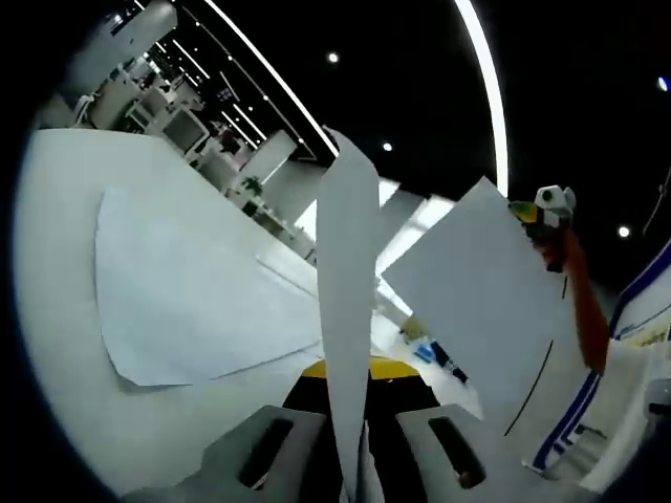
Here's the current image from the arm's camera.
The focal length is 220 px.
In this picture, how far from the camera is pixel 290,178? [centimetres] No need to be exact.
Around 609 centimetres.
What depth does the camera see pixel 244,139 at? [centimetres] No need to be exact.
Around 570 centimetres.
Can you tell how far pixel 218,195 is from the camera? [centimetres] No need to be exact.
Around 71 centimetres.
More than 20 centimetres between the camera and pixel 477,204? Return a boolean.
True
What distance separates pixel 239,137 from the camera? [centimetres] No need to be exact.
Around 557 centimetres.
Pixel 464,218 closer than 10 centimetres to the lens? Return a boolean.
False
